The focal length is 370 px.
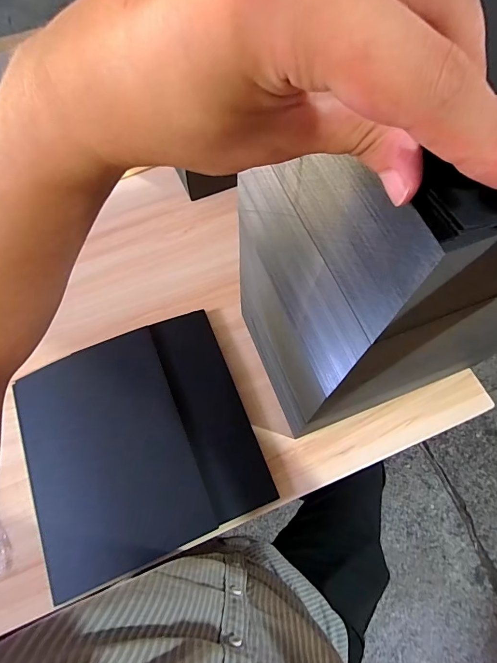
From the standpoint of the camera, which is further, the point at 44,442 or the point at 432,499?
the point at 432,499

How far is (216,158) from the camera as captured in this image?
0.392ft

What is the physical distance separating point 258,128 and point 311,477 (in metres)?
0.47

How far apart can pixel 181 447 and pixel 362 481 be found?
389 millimetres

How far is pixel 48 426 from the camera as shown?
1.677 ft

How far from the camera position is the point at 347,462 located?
19.91 inches

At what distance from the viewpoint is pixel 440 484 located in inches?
46.65

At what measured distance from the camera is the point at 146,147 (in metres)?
0.12

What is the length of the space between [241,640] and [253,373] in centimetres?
30.3

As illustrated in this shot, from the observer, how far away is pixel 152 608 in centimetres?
30.4

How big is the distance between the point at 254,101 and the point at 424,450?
134.2cm

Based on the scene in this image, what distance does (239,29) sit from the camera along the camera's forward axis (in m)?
0.08

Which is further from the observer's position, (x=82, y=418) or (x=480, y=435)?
(x=480, y=435)

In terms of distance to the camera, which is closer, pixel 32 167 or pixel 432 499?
pixel 32 167

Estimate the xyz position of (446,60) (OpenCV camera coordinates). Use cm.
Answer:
(4.3, -5.9, 8.1)

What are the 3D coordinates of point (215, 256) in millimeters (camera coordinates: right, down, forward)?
(-57, -129, 643)

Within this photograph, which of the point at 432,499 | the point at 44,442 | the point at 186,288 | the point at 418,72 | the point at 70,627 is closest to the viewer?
the point at 418,72

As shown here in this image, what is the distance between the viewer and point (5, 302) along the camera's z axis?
0.620ft

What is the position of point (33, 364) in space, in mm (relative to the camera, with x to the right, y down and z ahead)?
(-325, 49, 562)

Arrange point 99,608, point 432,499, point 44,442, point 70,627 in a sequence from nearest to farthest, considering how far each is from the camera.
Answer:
point 70,627 < point 99,608 < point 44,442 < point 432,499

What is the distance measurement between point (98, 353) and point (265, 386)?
0.801 ft

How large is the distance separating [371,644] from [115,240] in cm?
123.6

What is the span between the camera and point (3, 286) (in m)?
0.18
